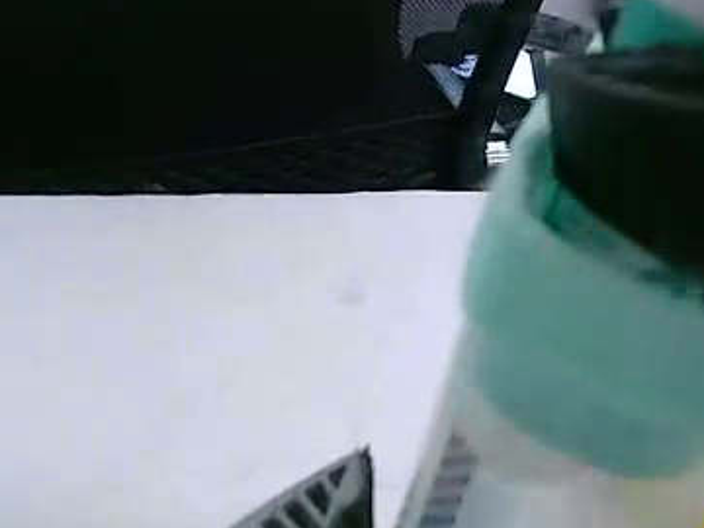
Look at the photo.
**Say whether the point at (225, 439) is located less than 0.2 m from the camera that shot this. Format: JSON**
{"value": false}

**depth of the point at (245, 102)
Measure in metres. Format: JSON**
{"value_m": 0.711}

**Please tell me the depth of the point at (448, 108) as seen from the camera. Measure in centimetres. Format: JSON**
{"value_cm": 78.4}

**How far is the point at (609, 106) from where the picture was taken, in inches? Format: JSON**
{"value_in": 3.1}

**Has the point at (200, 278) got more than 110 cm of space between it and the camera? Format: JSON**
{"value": false}

